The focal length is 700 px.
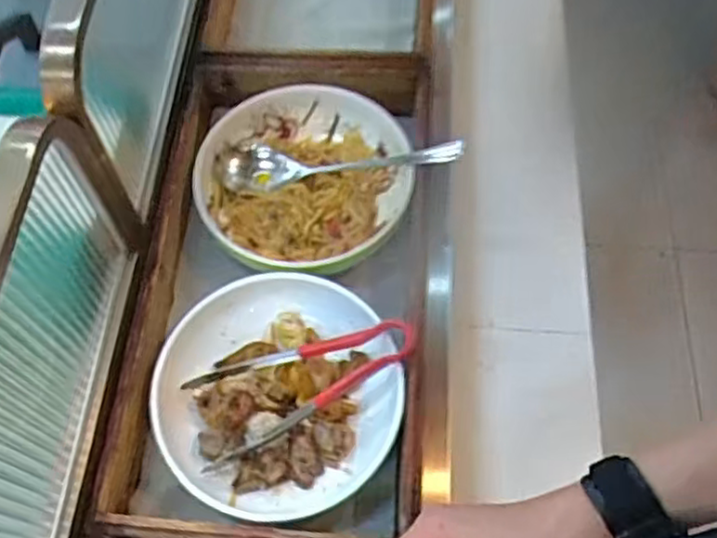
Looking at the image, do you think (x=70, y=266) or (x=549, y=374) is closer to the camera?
(x=70, y=266)

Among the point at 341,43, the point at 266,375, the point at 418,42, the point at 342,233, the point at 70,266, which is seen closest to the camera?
the point at 70,266

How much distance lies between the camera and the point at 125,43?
0.738m

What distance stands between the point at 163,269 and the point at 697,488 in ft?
1.770

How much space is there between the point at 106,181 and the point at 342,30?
462 millimetres

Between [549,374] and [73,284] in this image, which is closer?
[73,284]

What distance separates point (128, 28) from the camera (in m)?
0.746

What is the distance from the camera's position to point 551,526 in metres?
0.460

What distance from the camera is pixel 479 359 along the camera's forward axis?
925 millimetres

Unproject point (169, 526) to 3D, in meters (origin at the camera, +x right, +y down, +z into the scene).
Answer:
(-0.169, 0.230, 0.619)

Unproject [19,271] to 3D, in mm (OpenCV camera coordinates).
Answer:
(-313, 3, 633)

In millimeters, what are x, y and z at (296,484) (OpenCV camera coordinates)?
(-61, 211, 686)

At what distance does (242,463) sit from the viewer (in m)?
0.685

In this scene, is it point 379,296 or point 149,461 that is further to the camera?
point 379,296

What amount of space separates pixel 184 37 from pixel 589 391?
666 mm

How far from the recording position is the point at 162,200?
0.766 m

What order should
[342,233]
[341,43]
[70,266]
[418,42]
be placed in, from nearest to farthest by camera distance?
[70,266] → [342,233] → [418,42] → [341,43]

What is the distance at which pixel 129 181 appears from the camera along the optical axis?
0.716 meters

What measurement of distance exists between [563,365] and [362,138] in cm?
38.7

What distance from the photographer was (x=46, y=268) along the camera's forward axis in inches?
25.52

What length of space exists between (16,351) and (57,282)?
0.076 metres

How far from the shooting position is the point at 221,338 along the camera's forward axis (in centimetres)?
75.4

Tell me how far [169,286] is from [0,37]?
1.616 meters
